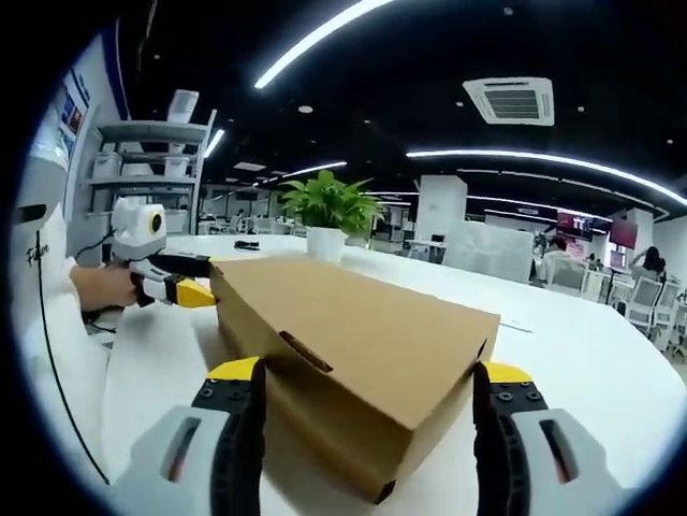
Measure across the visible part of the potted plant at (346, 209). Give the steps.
Physical size ≈ 28.1 cm
Edge pixels: (303, 224), (376, 199)
Size in pixels = sqrt((376 - 303)^2 + (224 - 199)^2) = 77 px
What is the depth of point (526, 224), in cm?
438.4
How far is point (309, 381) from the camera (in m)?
0.089
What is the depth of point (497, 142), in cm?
267.4
